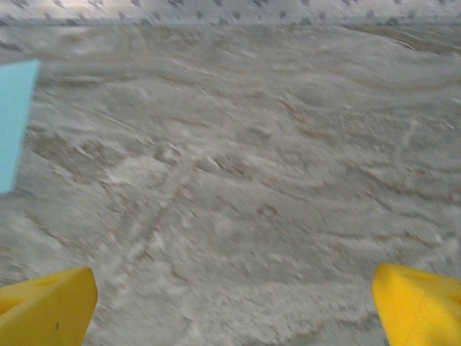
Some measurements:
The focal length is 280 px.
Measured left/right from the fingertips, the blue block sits 255 millimetres left.
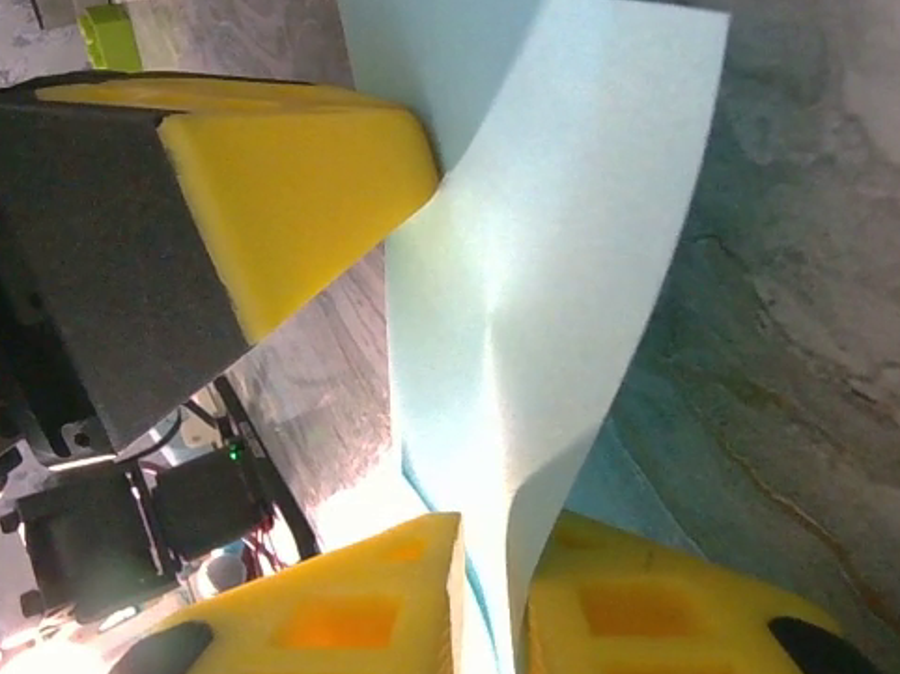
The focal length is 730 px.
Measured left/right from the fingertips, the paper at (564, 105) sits 8 millimetres right.
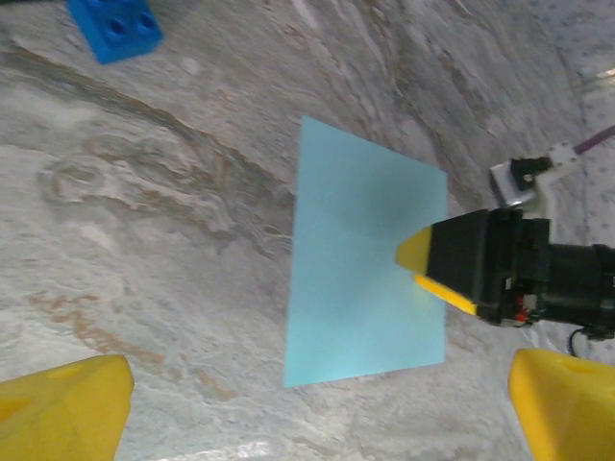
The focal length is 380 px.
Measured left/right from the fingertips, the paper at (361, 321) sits 37 millimetres right.
